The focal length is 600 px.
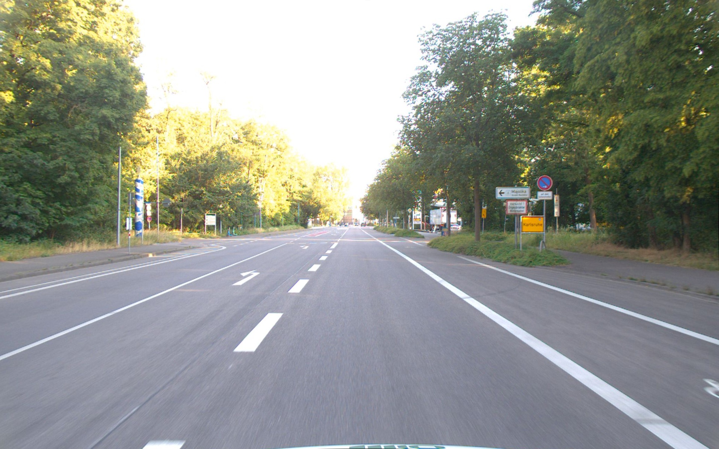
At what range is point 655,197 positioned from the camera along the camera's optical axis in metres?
25.4

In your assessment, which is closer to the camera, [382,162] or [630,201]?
[630,201]

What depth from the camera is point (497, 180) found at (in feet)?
96.9

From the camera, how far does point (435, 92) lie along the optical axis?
31639 millimetres

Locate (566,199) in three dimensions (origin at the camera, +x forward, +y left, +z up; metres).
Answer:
(62.14, -20.71, 2.05)

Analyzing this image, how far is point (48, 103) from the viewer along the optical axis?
30.3 meters

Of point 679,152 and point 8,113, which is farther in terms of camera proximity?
point 8,113

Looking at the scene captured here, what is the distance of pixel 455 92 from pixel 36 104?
23.2 metres

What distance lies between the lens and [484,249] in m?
28.9

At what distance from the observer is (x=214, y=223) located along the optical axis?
221 ft

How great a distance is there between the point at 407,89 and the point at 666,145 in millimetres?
16219

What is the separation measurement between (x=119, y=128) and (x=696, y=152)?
26.0m

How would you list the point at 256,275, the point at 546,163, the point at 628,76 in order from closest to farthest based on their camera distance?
1. the point at 256,275
2. the point at 628,76
3. the point at 546,163

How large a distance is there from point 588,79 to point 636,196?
406 inches

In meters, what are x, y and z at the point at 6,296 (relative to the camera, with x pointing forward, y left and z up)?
(15.01, 8.91, -1.78)

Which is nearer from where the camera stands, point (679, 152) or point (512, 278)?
point (512, 278)

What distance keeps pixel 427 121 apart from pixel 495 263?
881cm

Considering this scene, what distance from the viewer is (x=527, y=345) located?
7882mm

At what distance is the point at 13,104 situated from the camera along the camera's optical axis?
29152 mm

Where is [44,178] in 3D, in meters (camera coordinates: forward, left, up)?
(32.15, 17.08, 2.16)

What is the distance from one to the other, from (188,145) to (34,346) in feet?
235

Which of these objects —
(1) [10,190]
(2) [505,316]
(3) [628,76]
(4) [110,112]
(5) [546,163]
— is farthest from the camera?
(5) [546,163]

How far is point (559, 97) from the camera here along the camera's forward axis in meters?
30.3
